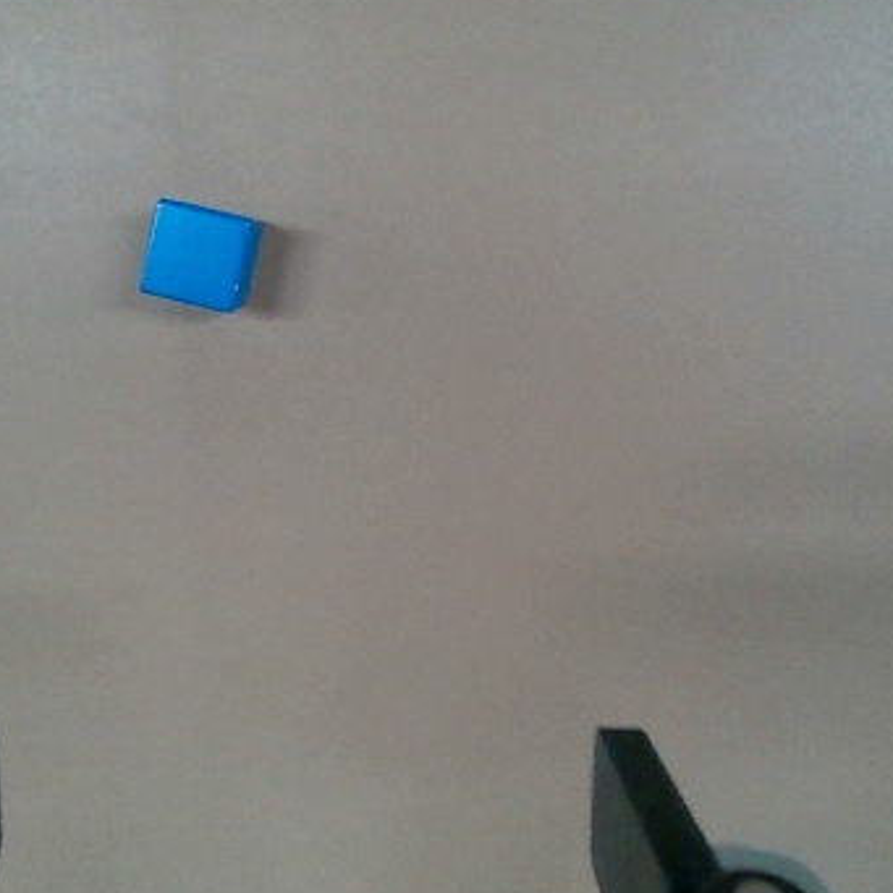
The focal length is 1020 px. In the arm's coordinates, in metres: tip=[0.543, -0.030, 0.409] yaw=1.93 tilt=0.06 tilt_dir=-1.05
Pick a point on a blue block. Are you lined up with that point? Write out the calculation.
Blue block: at (200, 255)
Spot straight below the gripper: (392, 397)
Offset right in the picture ≈ -0.096 m
Offset up in the picture ≈ 0.081 m
Picture right, in the arm's axes = (cos(yaw), sin(yaw)) = (cos(1.93), sin(1.93)) = (-0.352, 0.936)
Picture up, in the arm's axes = (-sin(yaw), cos(yaw)) = (-0.936, -0.352)
Move = offset right · picture right + offset up · picture up = -0.096 · (-0.352, 0.936) + 0.081 · (-0.936, -0.352) = (-0.042, -0.118) m
Goal = tip + move = (0.543, -0.030) + (-0.042, -0.118) = (0.501, -0.148) m
Length of the move = √((-0.042)² + (-0.118)²) = 0.125 m
Lined up (within 0.02 m)? 0.125 ≥ 0.02, so no
